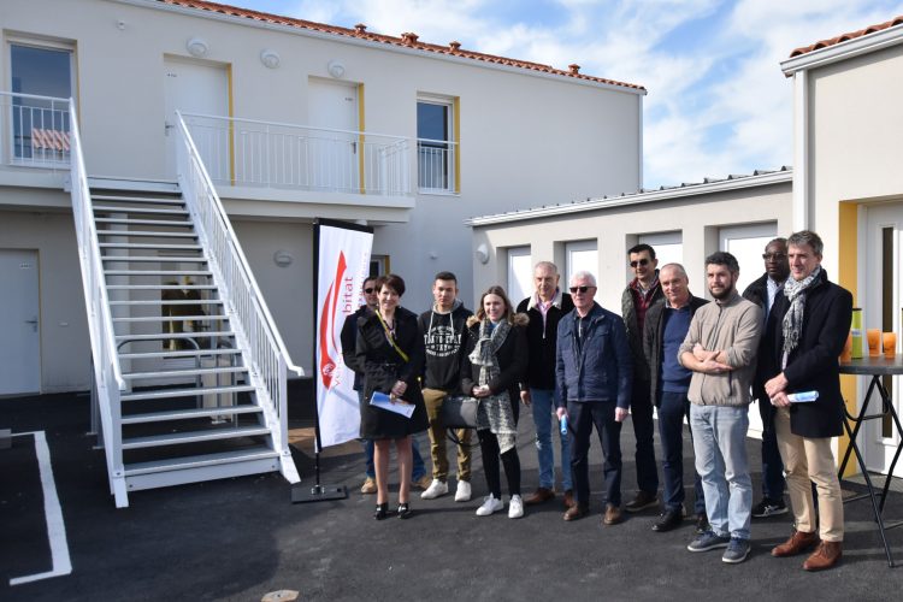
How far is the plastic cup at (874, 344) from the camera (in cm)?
428.9
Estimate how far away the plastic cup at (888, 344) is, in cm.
427.3
